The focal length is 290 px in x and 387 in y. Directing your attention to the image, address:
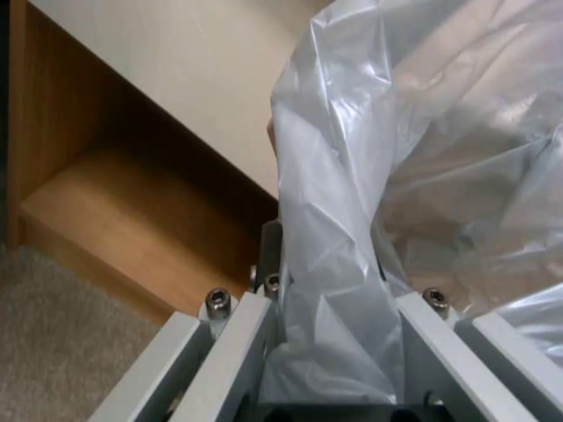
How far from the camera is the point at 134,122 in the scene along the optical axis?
555 millimetres

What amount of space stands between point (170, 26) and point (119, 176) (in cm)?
31.1

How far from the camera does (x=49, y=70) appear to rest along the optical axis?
1.028 feet

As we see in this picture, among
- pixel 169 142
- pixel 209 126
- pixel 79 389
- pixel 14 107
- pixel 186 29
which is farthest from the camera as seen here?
pixel 169 142

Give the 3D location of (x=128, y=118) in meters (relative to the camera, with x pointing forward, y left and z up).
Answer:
(0.550, 0.296, 0.136)

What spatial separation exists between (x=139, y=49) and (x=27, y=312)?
32.2cm

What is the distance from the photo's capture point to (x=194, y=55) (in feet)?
0.777

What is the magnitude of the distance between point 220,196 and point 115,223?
20.4 centimetres

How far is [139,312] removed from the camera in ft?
1.444

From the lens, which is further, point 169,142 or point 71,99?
point 169,142

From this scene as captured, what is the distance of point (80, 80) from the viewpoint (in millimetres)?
371

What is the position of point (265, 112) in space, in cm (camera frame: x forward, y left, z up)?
(25.0, 1.5, 6.5)

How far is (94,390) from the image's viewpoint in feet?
1.220

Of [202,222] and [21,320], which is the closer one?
[21,320]

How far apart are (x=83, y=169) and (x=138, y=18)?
0.294 m

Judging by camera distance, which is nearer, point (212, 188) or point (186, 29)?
point (186, 29)

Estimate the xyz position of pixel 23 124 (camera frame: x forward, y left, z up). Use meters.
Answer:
(0.316, 0.289, 0.073)

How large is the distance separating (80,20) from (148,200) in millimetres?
271

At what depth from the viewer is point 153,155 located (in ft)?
1.774

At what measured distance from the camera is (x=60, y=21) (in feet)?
0.801

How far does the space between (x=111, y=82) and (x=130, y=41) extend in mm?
251

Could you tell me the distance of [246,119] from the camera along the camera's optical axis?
25.5 cm

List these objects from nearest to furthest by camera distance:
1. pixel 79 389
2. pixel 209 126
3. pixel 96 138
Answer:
pixel 209 126 → pixel 79 389 → pixel 96 138
